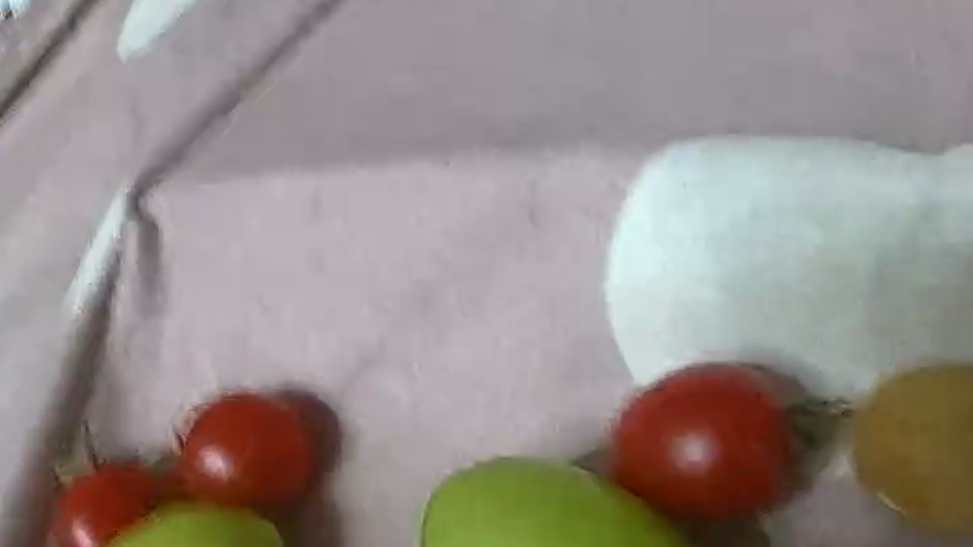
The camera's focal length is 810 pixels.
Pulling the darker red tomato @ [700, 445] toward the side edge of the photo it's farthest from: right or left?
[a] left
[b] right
a
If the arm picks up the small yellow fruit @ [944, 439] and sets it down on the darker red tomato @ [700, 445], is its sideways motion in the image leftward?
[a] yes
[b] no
a
